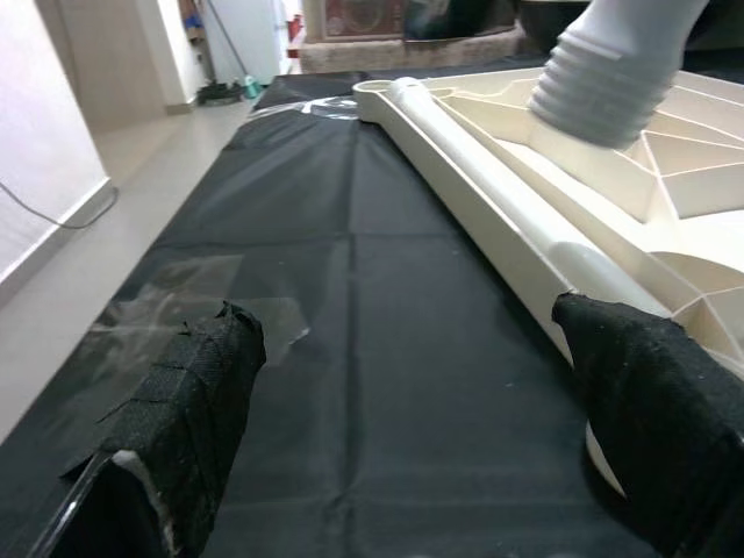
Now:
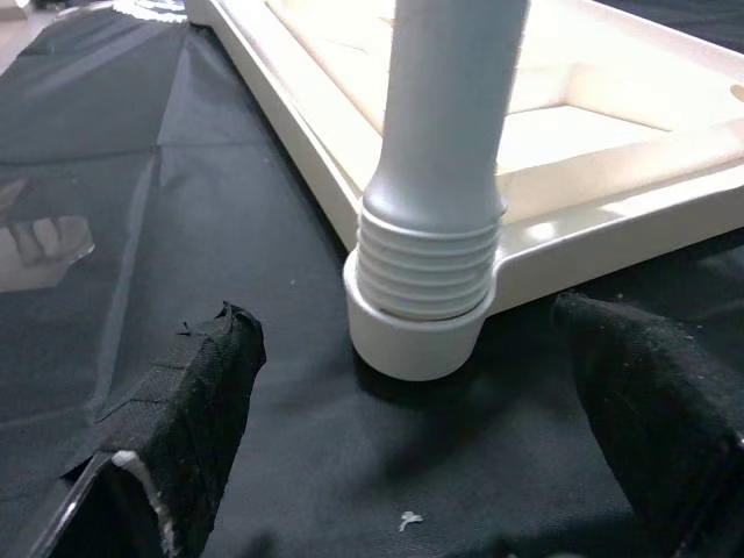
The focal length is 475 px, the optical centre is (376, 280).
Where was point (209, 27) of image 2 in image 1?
[377, 123]
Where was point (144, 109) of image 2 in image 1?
[332, 199]
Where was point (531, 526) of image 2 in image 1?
out of view
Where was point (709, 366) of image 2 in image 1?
on the gripper
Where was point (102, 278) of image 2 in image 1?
[321, 361]
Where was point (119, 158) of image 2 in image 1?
[317, 244]
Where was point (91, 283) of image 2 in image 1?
[312, 365]
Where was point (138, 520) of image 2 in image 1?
on the gripper
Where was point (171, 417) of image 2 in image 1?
on the gripper
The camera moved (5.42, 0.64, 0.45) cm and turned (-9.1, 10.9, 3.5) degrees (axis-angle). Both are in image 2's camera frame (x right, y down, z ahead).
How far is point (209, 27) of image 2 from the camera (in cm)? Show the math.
Same point in image 1: (377, 123)
Lens distortion: small
Without the rotation = (377, 123) rotated by (9.1, -10.9, -3.5) degrees = (269, 33)
Parallax in x = 269 - 209 = 60 px
Pixels from centre = 269 - 376 = -107 px
Depth = (focal length * move right - pixels from centre * move ahead) / parallax = (475 * 5.42 - (-107) * 0.45) / 60 = (2574.5 - (-48.15)) / 60 = 2622.65 / 60 = 43.7 cm
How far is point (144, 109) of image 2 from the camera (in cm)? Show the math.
Same point in image 1: (332, 199)
Lens distortion: small
Without the rotation = (332, 199) rotated by (9.1, -10.9, -3.5) degrees = (226, 120)
Parallax in x = 226 - 144 = 82 px
Pixels from centre = 226 - 376 = -150 px
Depth = (focal length * move right - pixels from centre * move ahead) / parallax = (475 * 5.42 - (-150) * 0.45) / 82 = (2574.5 - (-67.5)) / 82 = 2642 / 82 = 32.2 cm
